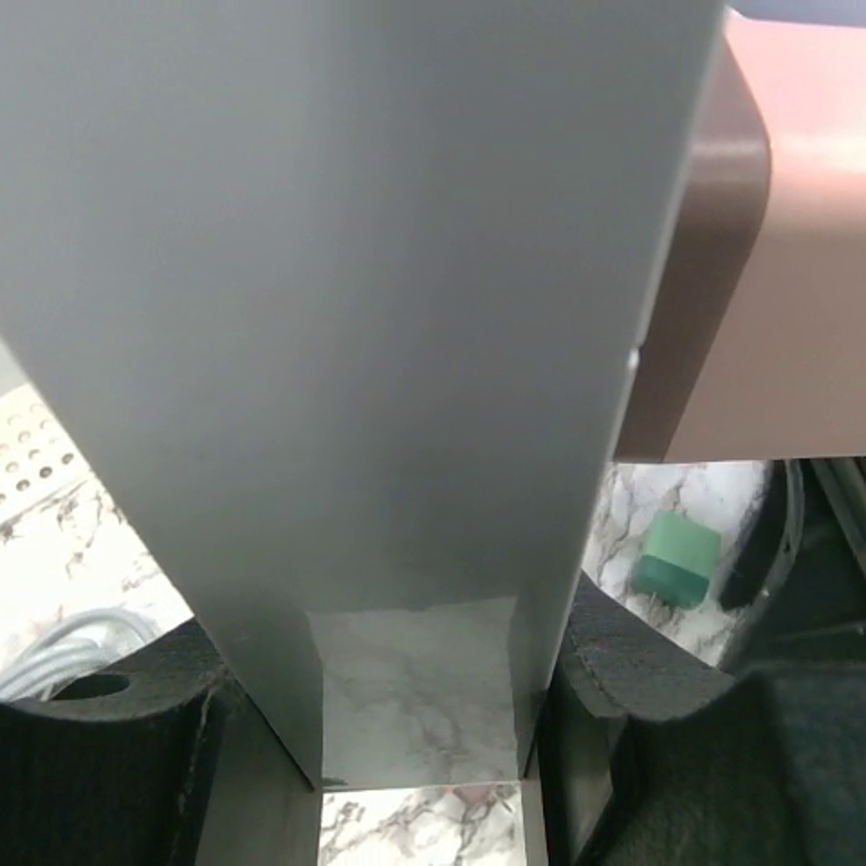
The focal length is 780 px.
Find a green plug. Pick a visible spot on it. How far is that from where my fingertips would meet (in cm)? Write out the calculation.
Where the fingertips would meet: at (433, 541), depth ≈ 14.9 cm
Green plug: at (679, 558), depth ≈ 45.6 cm
Ahead = object depth - fingertip depth = 45.6 - 14.9 = 30.7 cm
Right of the fingertips ≈ 12.9 cm
Down from the fingertips ≈ 4.9 cm
Straight-line distance = sqrt(ahead^2 + right^2 + down^2) = sqrt(30.7^2 + 12.9^2 + 4.9^2) = 33.7 cm
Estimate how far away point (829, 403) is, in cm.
8.2
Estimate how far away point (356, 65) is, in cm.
3.6
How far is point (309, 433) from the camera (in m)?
0.056
